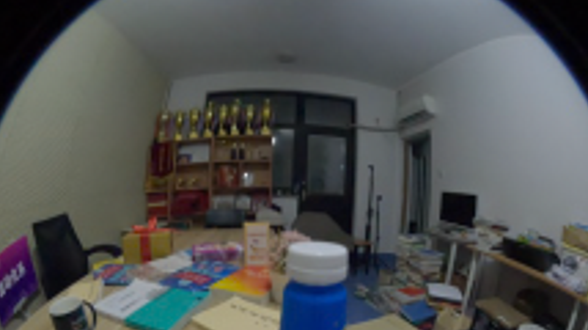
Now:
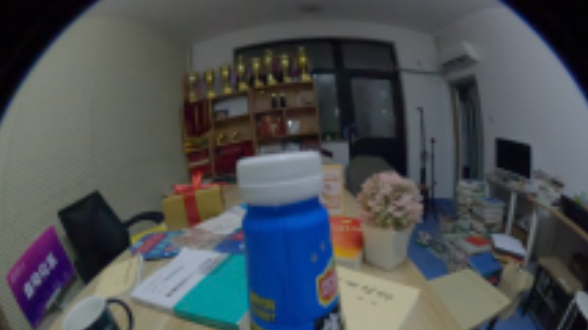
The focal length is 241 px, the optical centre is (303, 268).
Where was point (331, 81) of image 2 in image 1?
[289, 136]
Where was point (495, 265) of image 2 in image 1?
[430, 312]
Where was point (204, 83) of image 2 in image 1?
[174, 125]
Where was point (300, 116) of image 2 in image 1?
[255, 170]
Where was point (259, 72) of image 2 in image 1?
[225, 121]
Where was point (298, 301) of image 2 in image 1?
moved
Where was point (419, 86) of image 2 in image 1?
[373, 144]
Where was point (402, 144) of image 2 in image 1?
[349, 201]
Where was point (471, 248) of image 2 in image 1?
[405, 298]
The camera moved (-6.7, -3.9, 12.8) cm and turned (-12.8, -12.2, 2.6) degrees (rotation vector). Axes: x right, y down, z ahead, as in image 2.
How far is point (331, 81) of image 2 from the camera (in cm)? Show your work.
Same point in image 1: (289, 136)
Lens distortion: too large to triangulate
Estimated depth ~ 254.3 cm
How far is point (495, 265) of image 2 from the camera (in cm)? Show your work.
Same point in image 1: (430, 312)
Lens distortion: too large to triangulate
Estimated depth ~ 124.5 cm
